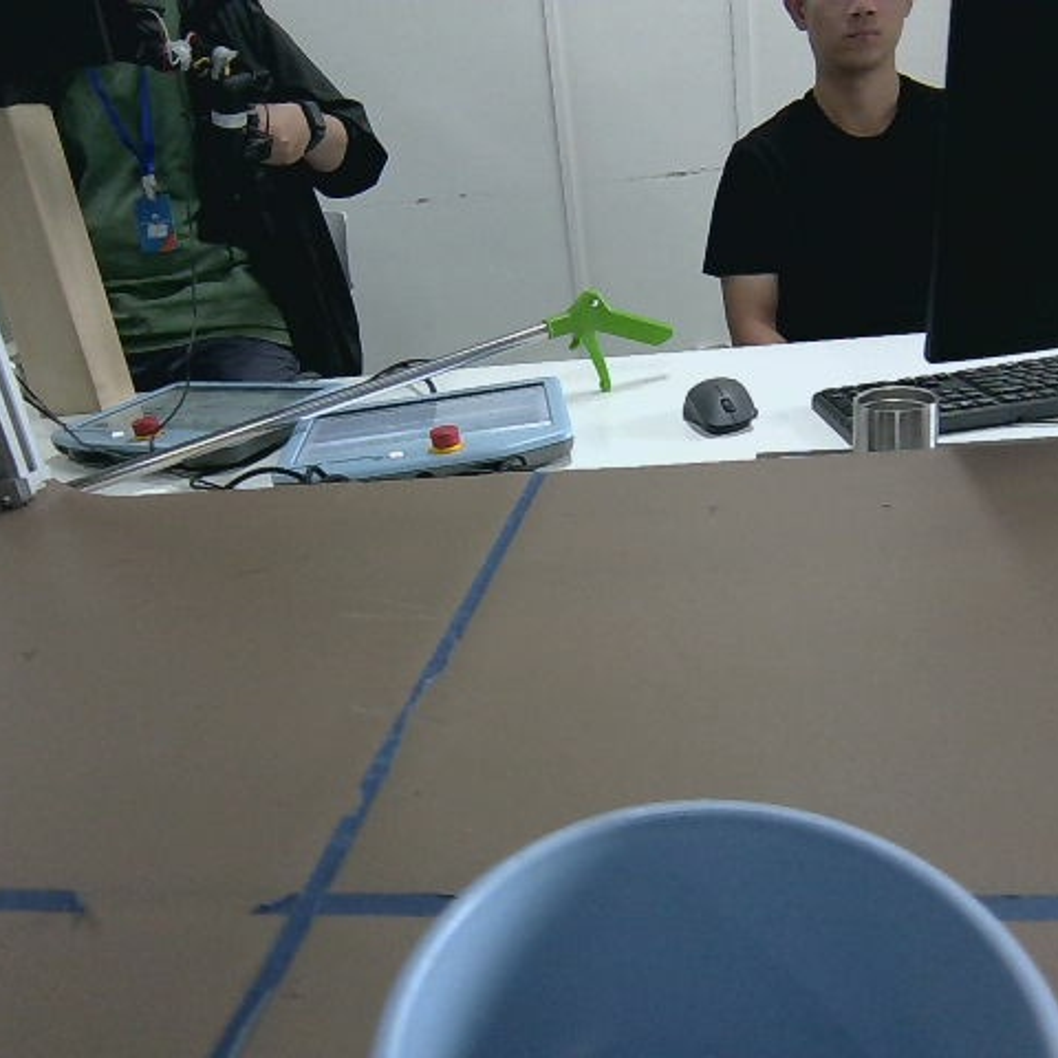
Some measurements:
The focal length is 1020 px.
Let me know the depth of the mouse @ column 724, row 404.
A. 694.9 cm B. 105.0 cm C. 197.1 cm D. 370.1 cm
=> B
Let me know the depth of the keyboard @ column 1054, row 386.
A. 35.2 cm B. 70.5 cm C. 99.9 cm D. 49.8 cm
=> C
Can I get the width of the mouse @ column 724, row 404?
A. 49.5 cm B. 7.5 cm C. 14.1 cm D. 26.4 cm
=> B
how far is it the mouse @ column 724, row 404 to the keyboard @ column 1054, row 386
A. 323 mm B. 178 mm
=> A
